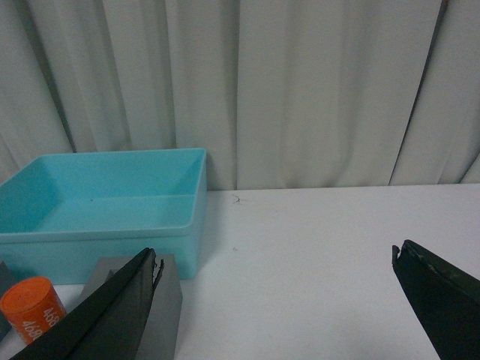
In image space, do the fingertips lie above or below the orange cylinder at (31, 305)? above
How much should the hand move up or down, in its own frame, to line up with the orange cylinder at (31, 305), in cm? down 18.8cm
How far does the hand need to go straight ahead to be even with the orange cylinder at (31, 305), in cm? around 12.1cm
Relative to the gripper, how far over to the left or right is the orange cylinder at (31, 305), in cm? left 22.0cm
